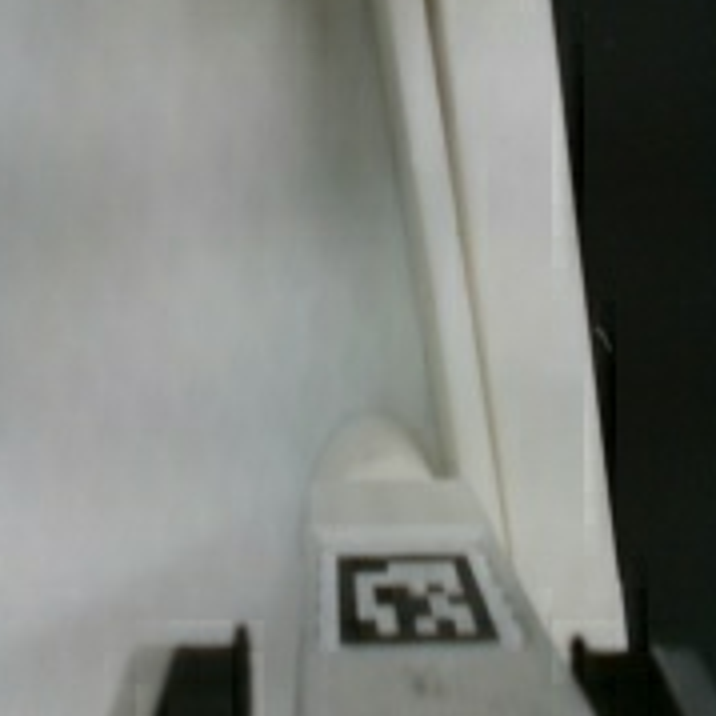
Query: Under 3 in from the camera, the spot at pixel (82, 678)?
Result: no
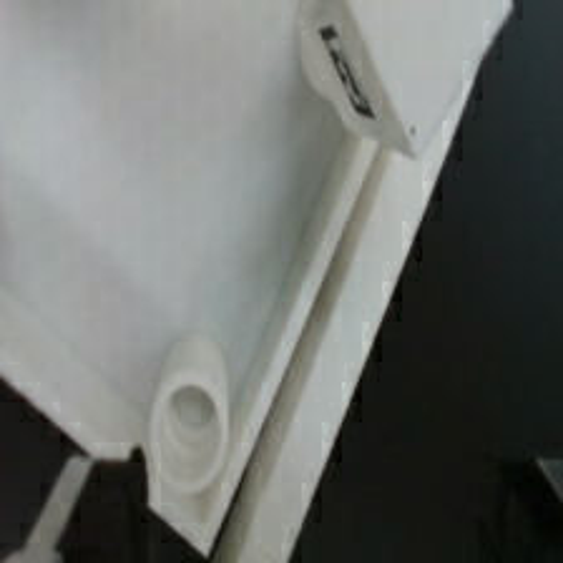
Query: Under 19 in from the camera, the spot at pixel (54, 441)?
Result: yes
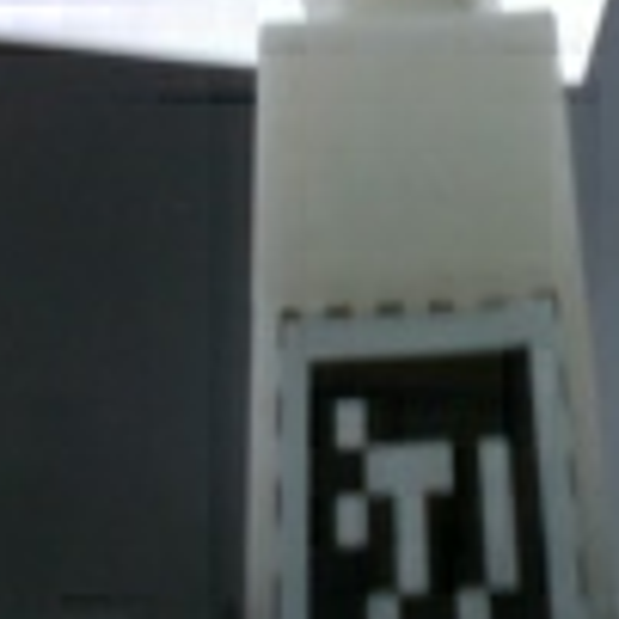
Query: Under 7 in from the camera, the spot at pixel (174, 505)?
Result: no
